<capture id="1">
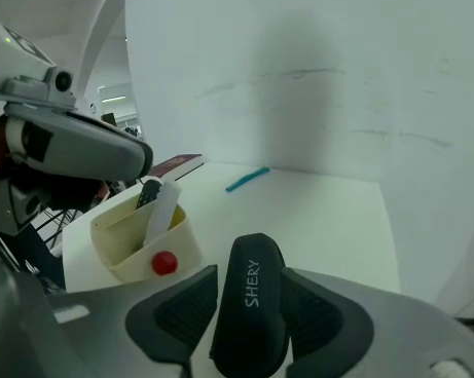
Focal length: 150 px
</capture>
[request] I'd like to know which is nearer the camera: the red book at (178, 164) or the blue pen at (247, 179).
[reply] Of the blue pen at (247, 179) and the red book at (178, 164), the one nearer the lens is the blue pen.
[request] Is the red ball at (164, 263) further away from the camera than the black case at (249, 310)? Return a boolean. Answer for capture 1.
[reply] True
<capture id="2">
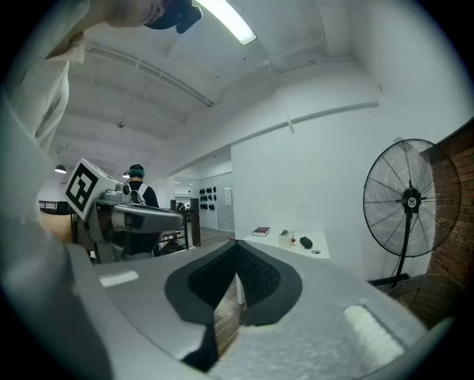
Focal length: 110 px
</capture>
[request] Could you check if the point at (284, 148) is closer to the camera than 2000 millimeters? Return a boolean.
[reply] True
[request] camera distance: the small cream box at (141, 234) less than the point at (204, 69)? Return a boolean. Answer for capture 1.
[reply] True
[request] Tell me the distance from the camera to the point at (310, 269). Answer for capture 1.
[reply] The point at (310, 269) has a depth from the camera of 180 millimeters.
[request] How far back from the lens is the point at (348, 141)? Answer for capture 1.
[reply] The point at (348, 141) sits 325 millimeters from the camera.
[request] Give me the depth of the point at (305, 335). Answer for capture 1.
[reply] From the lens, the point at (305, 335) is about 59 millimeters away.
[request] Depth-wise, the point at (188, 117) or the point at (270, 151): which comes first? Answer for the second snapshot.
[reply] For the point at (188, 117) versus the point at (270, 151), closer to the camera is the point at (270, 151).
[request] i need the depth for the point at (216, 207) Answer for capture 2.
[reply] The camera is separated from the point at (216, 207) by 4303 millimeters.
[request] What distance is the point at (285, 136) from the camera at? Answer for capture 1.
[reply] Relative to the camera, the point at (285, 136) sits at a depth of 419 millimeters.
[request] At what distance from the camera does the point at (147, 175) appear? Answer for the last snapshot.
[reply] The distance from the camera to the point at (147, 175) is 4066 millimeters.
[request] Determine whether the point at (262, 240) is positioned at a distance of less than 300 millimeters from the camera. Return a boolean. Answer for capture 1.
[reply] True
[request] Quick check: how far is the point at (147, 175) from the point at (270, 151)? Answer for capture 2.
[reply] The vector from the point at (147, 175) to the point at (270, 151) has a length of 5095 millimeters.
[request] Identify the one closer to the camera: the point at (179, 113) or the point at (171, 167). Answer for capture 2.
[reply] Between the point at (171, 167) and the point at (179, 113), the nearer to the camera turns out to be the point at (179, 113).
